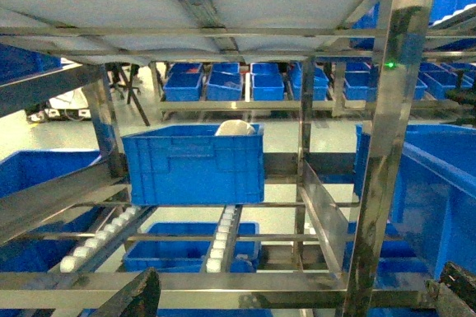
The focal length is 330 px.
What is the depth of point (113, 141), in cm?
108.0
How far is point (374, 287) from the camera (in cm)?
48.5
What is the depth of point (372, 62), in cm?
35.9
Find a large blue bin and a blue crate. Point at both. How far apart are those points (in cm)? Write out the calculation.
Large blue bin: pixel (459, 204), depth ≈ 40.1 cm
Blue crate: pixel (179, 164), depth ≈ 75.0 cm
Difference in the image plane ≈ 44.4 cm
Depth difference = 75.0 - 40.1 = 34.9 cm
Distance = √(difference in the image plane² + depth difference²) = √(44.4² + 34.9²) = 56.5 cm
